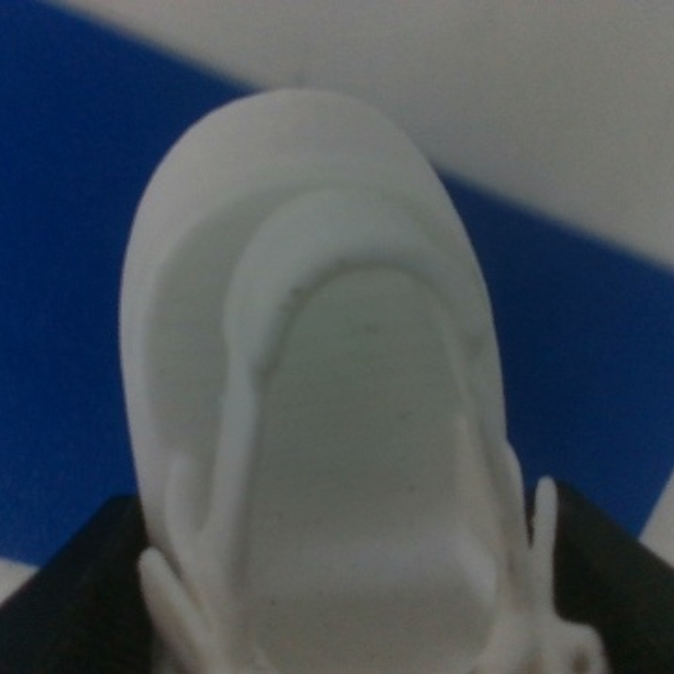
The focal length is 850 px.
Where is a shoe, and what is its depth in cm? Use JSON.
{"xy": [343, 560], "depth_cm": 14.5}
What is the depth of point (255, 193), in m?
0.145
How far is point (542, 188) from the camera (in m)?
0.162
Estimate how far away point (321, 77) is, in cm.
15.0
